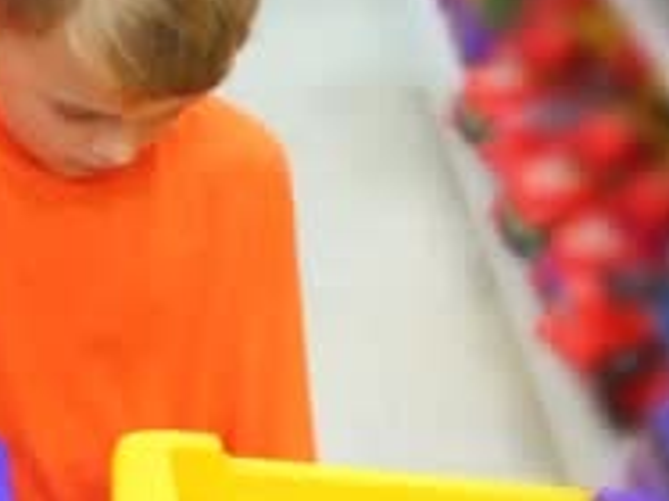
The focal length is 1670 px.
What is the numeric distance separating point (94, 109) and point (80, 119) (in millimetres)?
23

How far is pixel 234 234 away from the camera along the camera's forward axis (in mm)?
1097

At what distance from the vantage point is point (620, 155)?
2.19 metres

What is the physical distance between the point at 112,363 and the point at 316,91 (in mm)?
2689

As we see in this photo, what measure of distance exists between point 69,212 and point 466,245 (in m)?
2.12

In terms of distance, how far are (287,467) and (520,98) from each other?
1595 mm

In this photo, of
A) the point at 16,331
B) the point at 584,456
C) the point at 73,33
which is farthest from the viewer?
the point at 584,456

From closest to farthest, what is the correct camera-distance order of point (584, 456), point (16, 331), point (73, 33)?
1. point (73, 33)
2. point (16, 331)
3. point (584, 456)

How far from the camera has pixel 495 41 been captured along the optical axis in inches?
116

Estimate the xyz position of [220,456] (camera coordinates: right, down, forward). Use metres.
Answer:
(-0.07, 0.13, 1.06)

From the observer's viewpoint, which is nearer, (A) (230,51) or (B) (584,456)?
(A) (230,51)

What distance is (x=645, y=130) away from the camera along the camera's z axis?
2.17 m

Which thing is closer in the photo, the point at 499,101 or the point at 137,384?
the point at 137,384

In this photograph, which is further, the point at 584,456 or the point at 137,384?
the point at 584,456

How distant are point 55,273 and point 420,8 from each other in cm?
302

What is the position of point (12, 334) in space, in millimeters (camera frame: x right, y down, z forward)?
(-205, 53, 1050)

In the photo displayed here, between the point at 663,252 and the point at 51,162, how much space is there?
44.5 inches

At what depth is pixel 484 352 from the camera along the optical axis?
108 inches

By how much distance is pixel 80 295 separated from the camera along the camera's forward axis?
1.05m

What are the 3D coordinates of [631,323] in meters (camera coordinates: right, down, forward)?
(0.36, 0.09, 2.13)

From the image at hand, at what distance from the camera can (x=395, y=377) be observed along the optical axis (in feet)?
8.71

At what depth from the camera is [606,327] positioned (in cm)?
214

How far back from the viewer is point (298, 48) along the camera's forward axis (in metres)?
3.98
